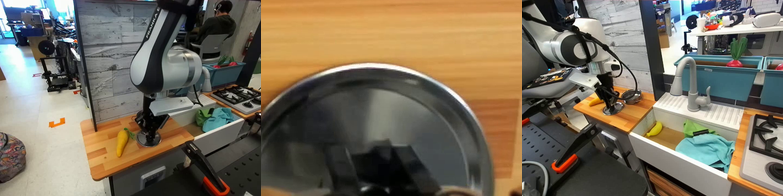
the lid near x=376, y=109 distance from lens = 0.18 m
distance to the spot at pixel x=361, y=1 minus distance to the spot at pixel x=427, y=192 = 0.04 m
depth reading for the spot at pixel x=359, y=137 = 0.18 m
the spot at pixel x=321, y=174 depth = 0.18 m
camera range to the spot at pixel x=482, y=12 = 0.18 m
estimated depth of the spot at pixel x=361, y=53 = 0.17 m
